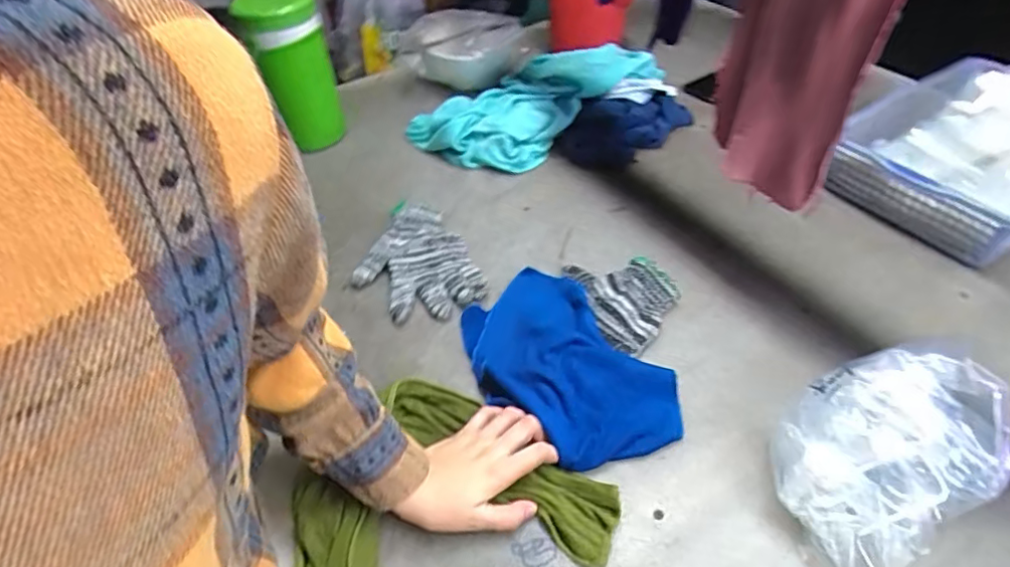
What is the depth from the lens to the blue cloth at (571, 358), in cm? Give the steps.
Opposite edges: (509, 283), (678, 440)
True size across the line of sight ≈ 25.3 cm
Apparent size = √((678 − 509)² + (440 − 283)²) = 231 px
Focal length ≈ 580 px
Distance from the camera = focal length × true size / apparent size = 580 × 25.3 / 231 = 63.5 cm
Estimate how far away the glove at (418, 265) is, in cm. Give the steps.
Opposite edges: (391, 217), (486, 297)
True size across the line of sight ≈ 16.1 cm
Apparent size = √((486 − 391)² + (297 − 217)²) = 124 px
Distance from the camera = focal length × true size / apparent size = 580 × 16.1 / 124 = 75.3 cm
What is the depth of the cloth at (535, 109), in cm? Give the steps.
Opposite edges: (440, 156), (652, 54)
True size across the line of sight ≈ 39.3 cm
Apparent size = √((652 − 440)² + (156 − 54)²) = 235 px
Distance from the camera = focal length × true size / apparent size = 580 × 39.3 / 235 = 97.0 cm
